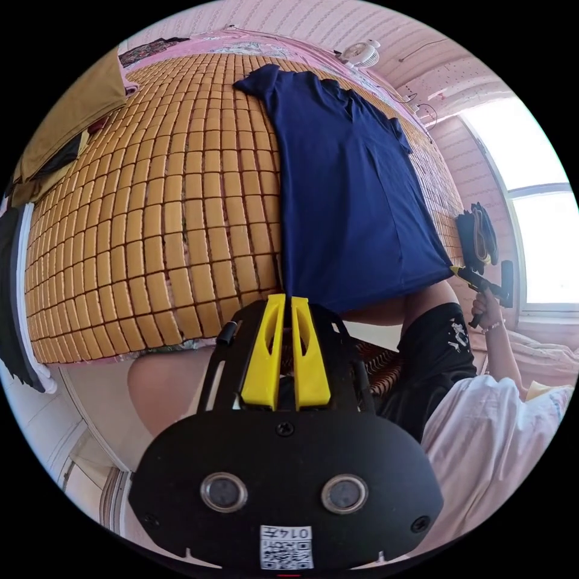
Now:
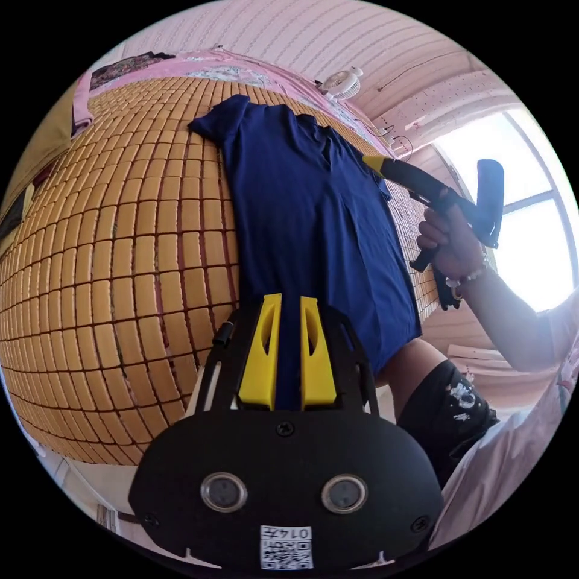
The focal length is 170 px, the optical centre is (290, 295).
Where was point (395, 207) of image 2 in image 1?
[418, 163]
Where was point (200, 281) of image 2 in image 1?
[254, 175]
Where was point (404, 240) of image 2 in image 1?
[427, 192]
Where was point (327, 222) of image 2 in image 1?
[350, 155]
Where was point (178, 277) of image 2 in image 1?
[238, 171]
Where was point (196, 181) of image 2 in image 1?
[247, 120]
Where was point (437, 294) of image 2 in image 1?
[461, 252]
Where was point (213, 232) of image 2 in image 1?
[263, 149]
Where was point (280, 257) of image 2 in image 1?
[313, 170]
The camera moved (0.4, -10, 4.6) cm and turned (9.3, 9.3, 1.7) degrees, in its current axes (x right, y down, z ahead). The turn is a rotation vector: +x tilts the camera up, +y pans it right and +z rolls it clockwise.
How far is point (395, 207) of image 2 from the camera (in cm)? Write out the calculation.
Match in image 1: (418, 163)
Lens distortion: too large to triangulate
Depth ≈ 45.1 cm
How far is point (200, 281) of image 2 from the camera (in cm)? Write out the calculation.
Match in image 1: (254, 175)
Lens distortion: too large to triangulate
Depth ≈ 13.8 cm
